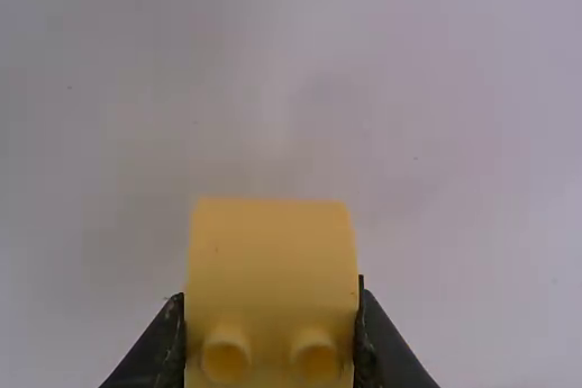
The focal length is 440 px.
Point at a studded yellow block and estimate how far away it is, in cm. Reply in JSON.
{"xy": [271, 295], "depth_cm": 7.9}
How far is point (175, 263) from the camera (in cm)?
13.5
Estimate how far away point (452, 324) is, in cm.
15.4
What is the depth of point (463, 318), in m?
0.15
